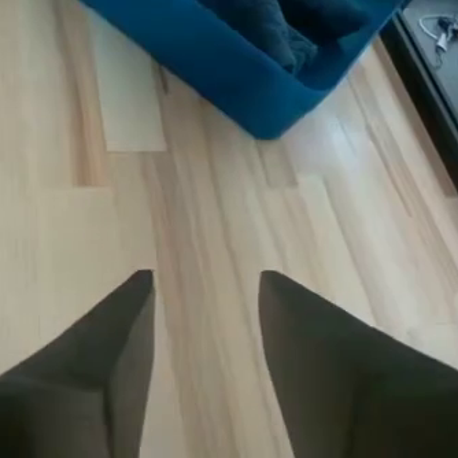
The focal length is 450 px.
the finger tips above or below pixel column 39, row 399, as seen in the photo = above
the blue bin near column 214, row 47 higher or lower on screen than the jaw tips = higher
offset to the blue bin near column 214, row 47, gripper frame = right by 2 cm / up by 6 cm / forward by 22 cm
